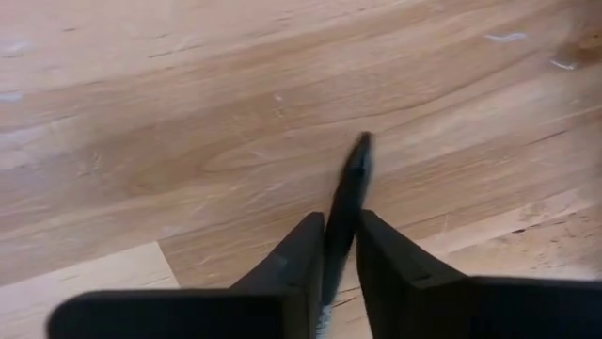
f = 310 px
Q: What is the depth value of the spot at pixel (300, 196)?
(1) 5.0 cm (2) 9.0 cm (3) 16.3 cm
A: (2) 9.0 cm
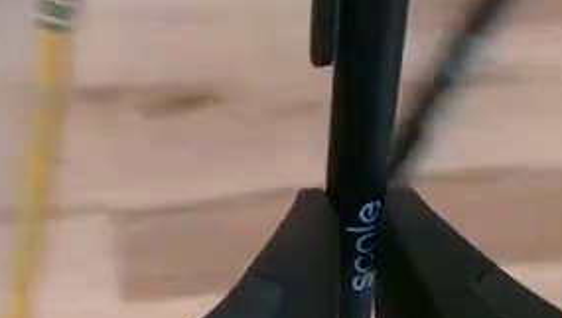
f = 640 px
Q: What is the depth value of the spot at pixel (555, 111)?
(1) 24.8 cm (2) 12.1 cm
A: (1) 24.8 cm
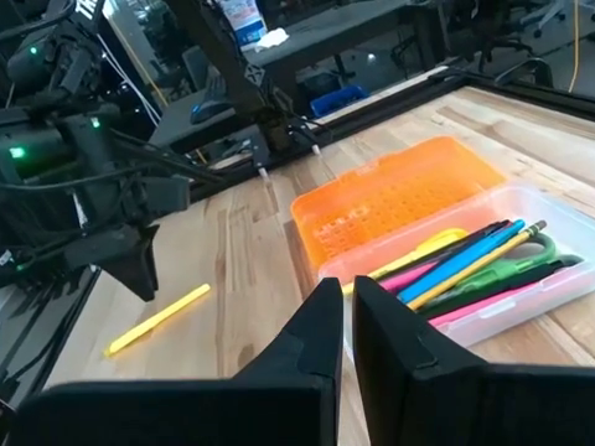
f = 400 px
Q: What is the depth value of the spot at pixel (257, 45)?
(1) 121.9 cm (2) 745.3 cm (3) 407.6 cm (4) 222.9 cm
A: (1) 121.9 cm
